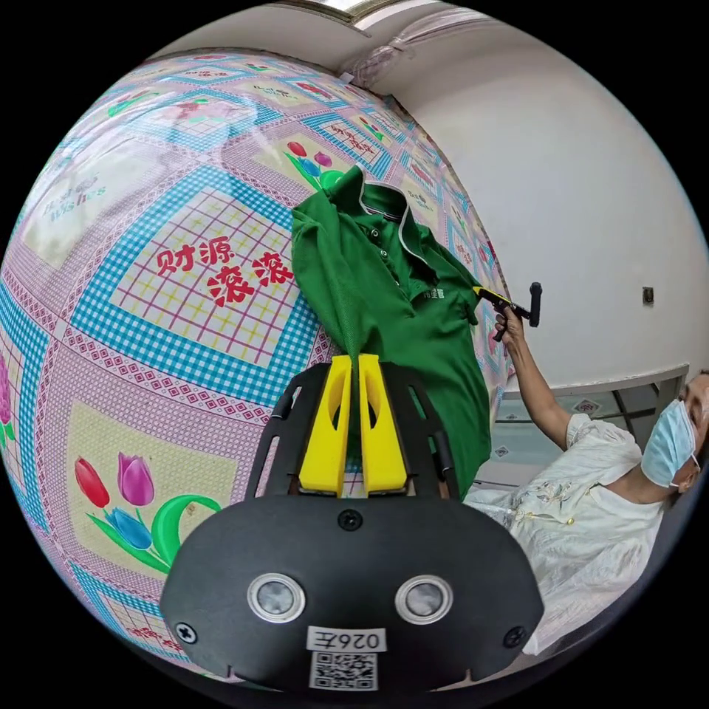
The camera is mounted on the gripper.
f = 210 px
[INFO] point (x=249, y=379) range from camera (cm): 18
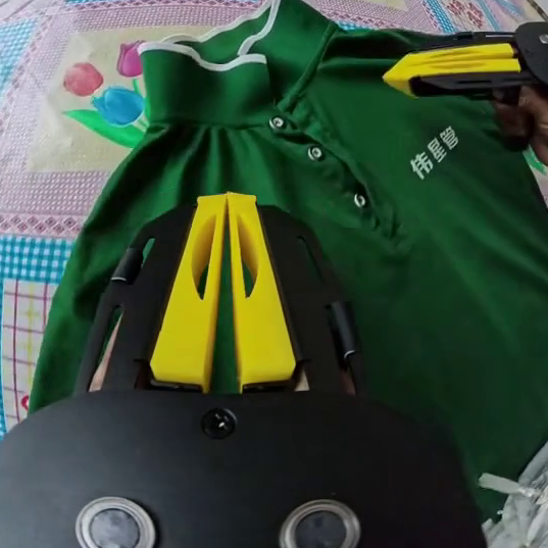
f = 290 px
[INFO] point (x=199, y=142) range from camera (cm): 21
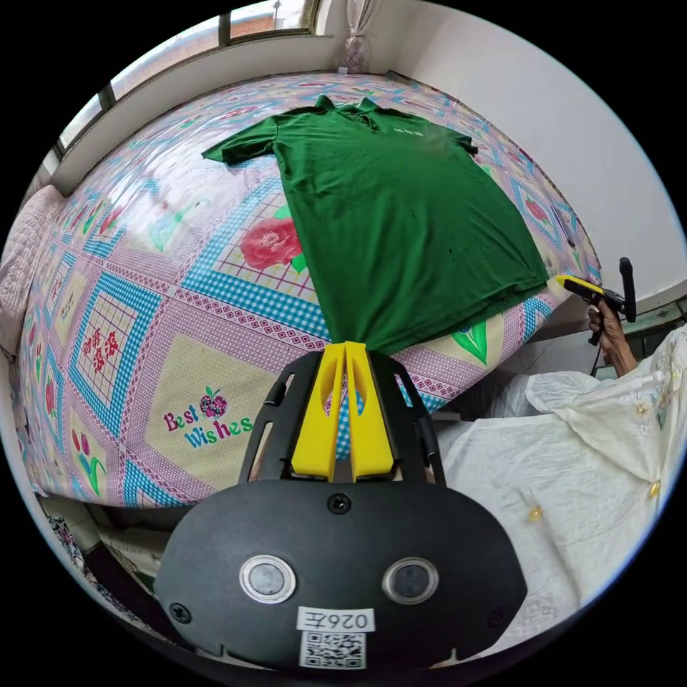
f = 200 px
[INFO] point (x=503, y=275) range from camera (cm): 31
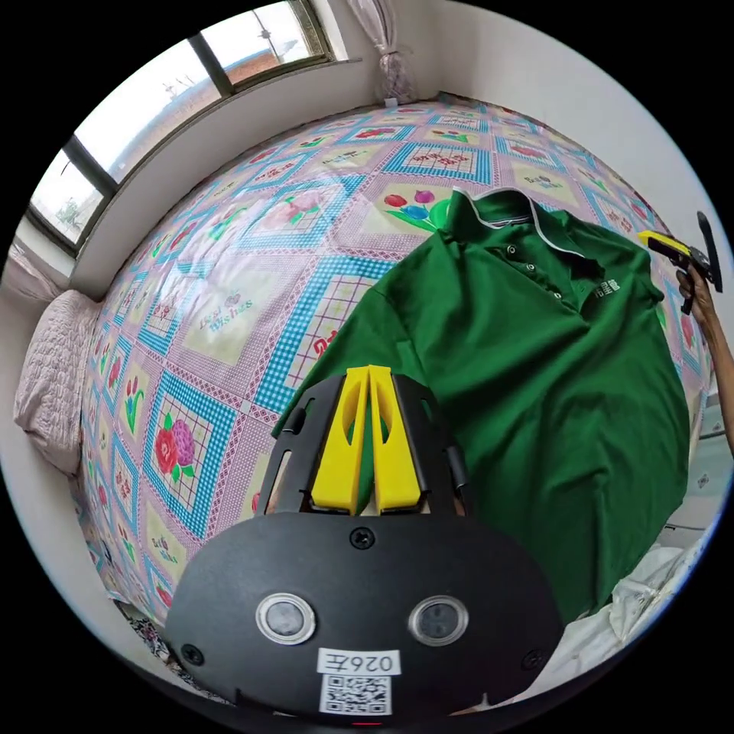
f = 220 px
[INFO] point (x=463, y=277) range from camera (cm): 25
